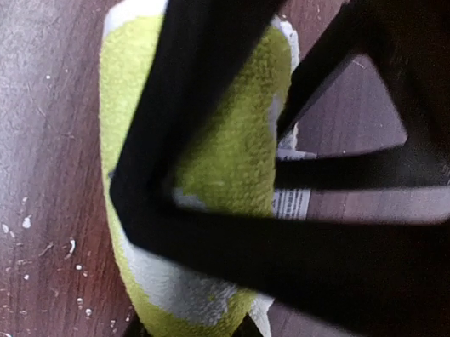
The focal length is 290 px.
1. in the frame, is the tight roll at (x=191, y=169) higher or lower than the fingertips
higher
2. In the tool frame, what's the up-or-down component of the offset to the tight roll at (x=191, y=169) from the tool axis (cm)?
up: 6.6
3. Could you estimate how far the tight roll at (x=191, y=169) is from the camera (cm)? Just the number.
4.9
